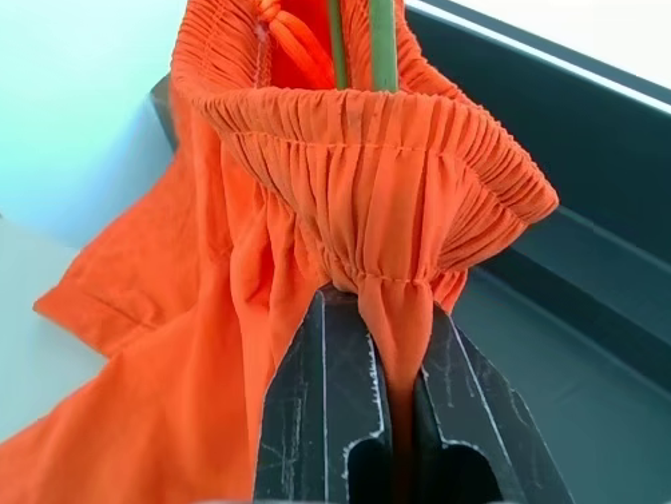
point (x=277, y=485) depth estimate (inches): 2.2
point (x=290, y=137) depth estimate (inches): 2.9
point (x=485, y=124) depth estimate (inches): 2.8
point (x=261, y=277) depth estimate (inches): 4.9
point (x=437, y=408) depth estimate (inches): 2.4
point (x=511, y=416) depth estimate (inches): 2.4
